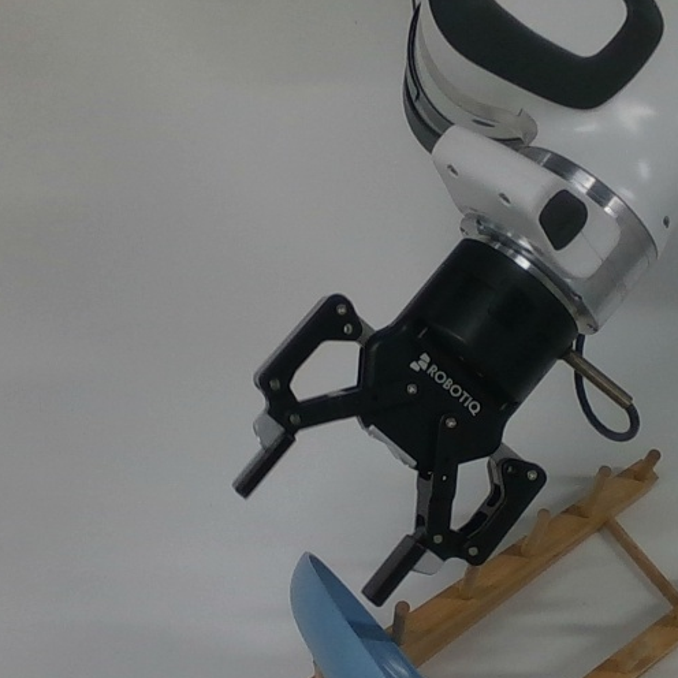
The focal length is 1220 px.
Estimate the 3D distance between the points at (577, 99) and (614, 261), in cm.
7.9
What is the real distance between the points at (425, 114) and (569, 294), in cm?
16.2
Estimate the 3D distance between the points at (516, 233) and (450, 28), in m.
0.103
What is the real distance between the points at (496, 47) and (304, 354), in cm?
17.0
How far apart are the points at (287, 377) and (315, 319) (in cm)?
3.0
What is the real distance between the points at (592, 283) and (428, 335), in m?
0.081
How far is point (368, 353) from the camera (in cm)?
57.8
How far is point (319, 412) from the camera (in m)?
0.570
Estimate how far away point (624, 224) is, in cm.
56.8
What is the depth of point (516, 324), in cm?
56.5
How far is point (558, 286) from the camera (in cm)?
57.8
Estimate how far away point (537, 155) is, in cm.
52.4
